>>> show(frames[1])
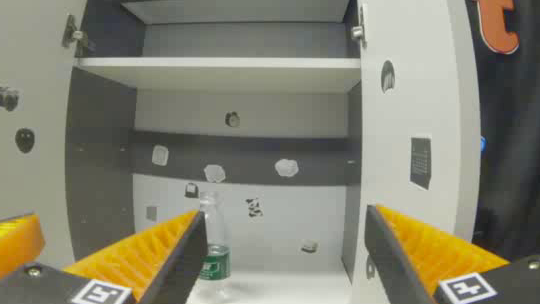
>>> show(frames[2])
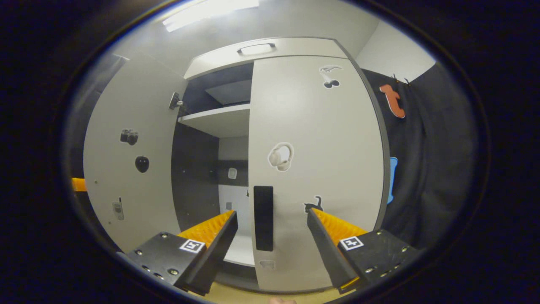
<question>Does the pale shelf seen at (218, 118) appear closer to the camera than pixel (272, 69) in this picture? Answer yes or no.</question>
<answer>no</answer>
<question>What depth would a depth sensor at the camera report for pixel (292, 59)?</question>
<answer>I'd say 0.248 m.</answer>
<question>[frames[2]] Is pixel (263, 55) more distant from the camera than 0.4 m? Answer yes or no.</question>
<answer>no</answer>
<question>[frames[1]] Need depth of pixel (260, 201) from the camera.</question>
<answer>Roughly 0.756 m from the viewpoint.</answer>
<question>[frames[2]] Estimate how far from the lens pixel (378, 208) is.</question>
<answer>0.185 m or so.</answer>
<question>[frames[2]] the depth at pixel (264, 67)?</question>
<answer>The depth is 0.254 m.</answer>
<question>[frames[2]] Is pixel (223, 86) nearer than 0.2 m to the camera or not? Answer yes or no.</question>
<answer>no</answer>
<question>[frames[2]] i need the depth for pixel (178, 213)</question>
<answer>The depth is 0.280 m.</answer>
